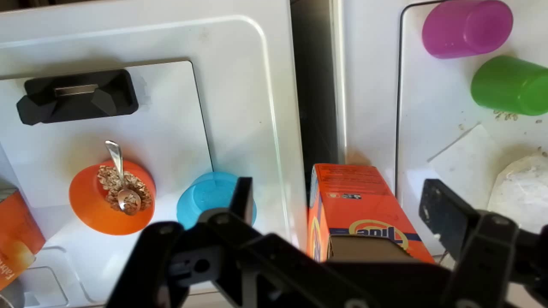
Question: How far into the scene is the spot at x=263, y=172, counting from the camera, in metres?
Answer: About 0.506 meters

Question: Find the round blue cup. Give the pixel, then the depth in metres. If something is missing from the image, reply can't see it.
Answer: x=201, y=192, 0.511 meters

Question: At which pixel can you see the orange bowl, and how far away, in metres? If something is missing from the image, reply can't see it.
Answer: x=83, y=196, 0.471 meters

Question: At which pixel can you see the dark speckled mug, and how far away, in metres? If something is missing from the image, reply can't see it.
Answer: can't see it

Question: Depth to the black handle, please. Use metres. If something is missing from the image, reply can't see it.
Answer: About 0.431 meters

